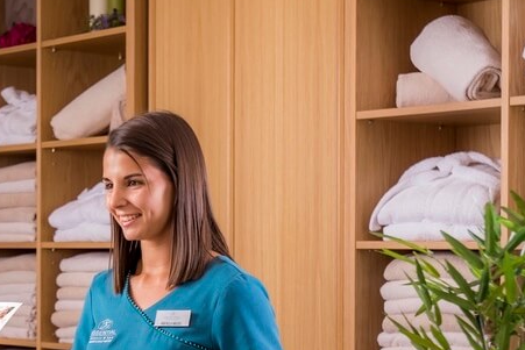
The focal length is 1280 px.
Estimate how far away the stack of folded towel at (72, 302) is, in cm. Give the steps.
Endpoints: (105, 251), (58, 341)
True span ≈ 39.8 cm
Span in pixels = √((105 − 58)² + (341 − 251)²) = 102 px
Depth = focal length × true span / span in pixels = 1280 × 39.8 / 102 = 499.5 cm
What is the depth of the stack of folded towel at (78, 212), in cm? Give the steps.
Endpoints: (48, 218), (110, 218)
True span ≈ 24.0 cm
Span in pixels = 110 − 48 = 62 px
Depth = focal length × true span / span in pixels = 1280 × 24.0 / 62 = 495.5 cm
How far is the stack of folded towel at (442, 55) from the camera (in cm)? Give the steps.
Endpoints: (397, 78), (500, 78)
True span ≈ 29.9 cm
Span in pixels = 500 − 397 = 103 px
Depth = focal length × true span / span in pixels = 1280 × 29.9 / 103 = 371.6 cm
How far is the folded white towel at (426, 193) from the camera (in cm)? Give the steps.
Endpoints: (379, 199), (499, 192)
True span ≈ 34.7 cm
Span in pixels = √((499 − 379)² + (199 − 192)²) = 120 px
Depth = focal length × true span / span in pixels = 1280 × 34.7 / 120 = 370.1 cm
